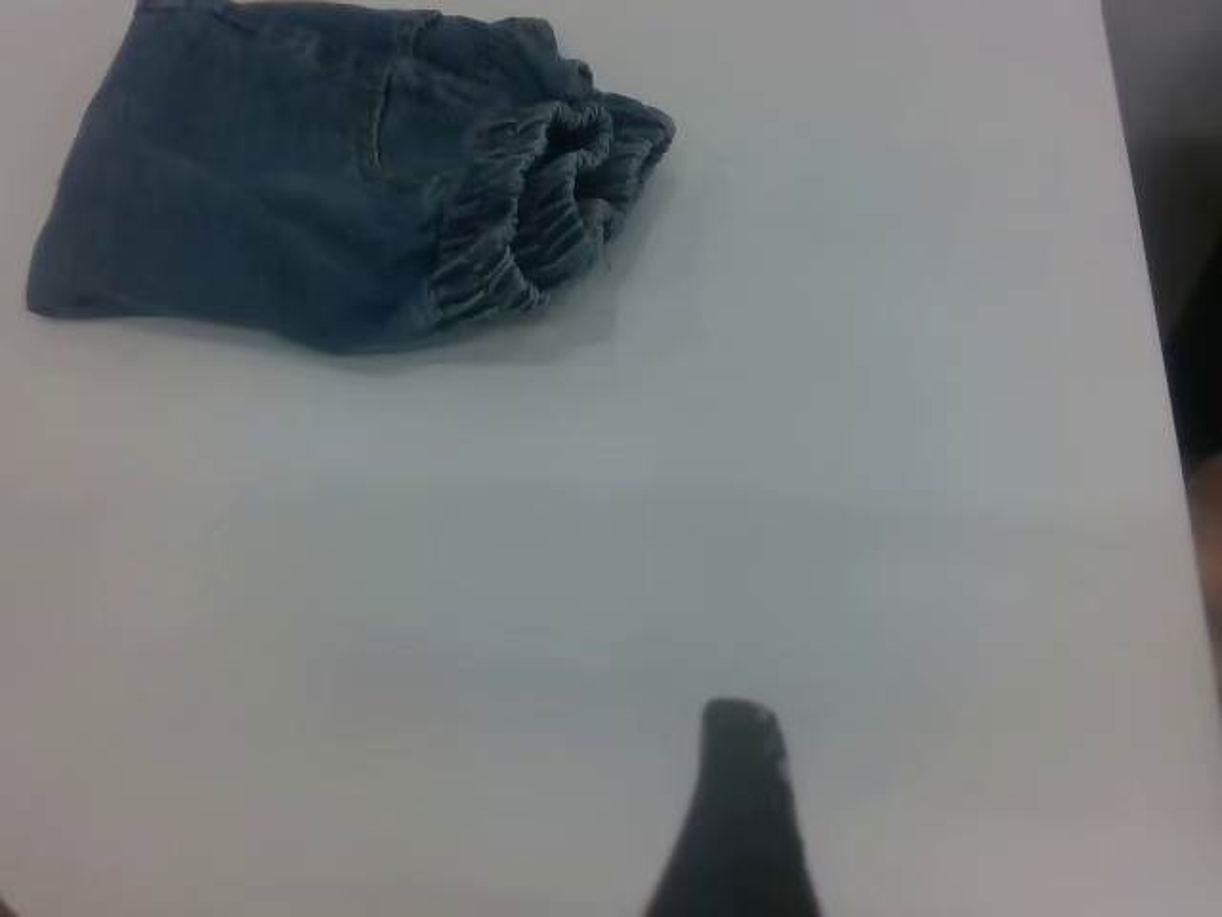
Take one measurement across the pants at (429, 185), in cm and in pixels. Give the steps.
Physical size ≈ 27.3 cm
Edge pixels: (68, 157), (635, 201)
Size in pixels = √((635 - 68)² + (201 - 157)²) = 569 px
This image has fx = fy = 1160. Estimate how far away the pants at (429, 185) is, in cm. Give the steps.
Depth = focal length × physical size / size in pixels = 1160 × 27.3 / 569 = 55.7 cm
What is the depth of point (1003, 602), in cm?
45.2
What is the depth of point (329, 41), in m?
0.585
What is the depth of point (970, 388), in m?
0.506
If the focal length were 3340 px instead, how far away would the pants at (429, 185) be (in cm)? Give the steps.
Depth = focal length × physical size / size in pixels = 3340 × 27.3 / 569 = 160.2 cm
